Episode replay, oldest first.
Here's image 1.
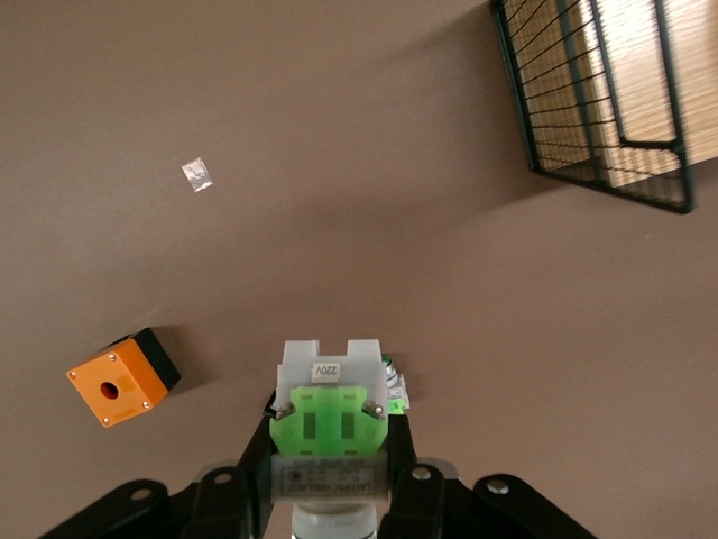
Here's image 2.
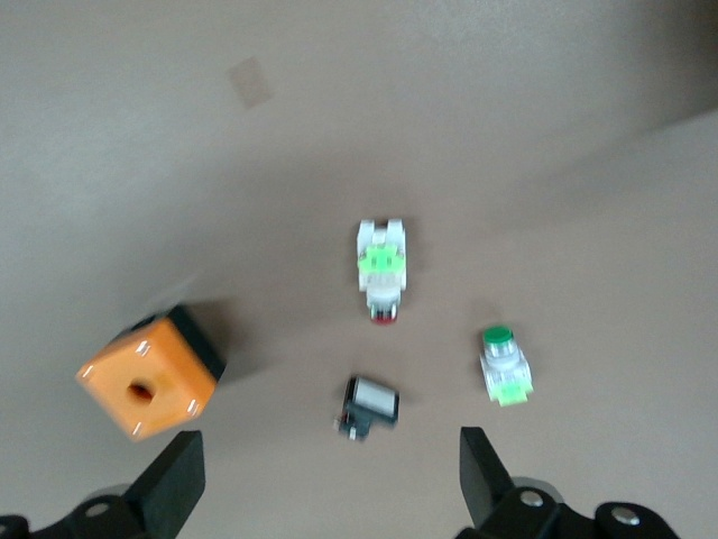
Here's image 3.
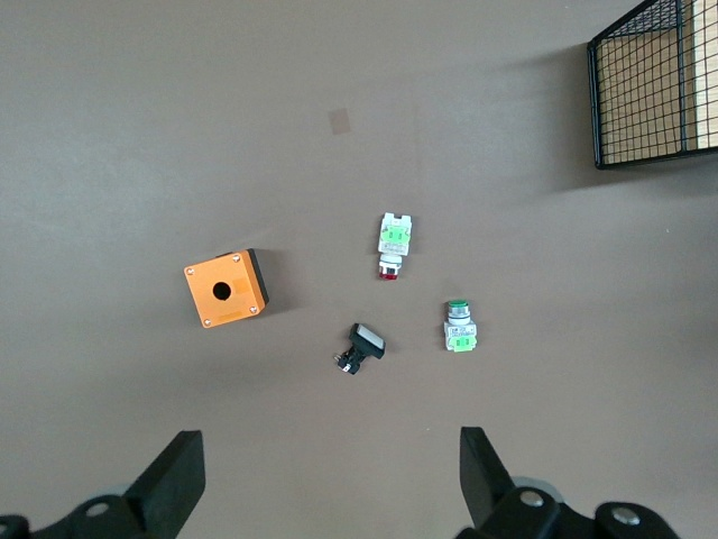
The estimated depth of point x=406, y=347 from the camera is 0.59 m.
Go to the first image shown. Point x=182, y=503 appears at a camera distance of 0.11 m.
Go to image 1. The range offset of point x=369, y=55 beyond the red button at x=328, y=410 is 0.26 m.
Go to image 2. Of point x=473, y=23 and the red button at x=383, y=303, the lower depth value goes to point x=473, y=23.
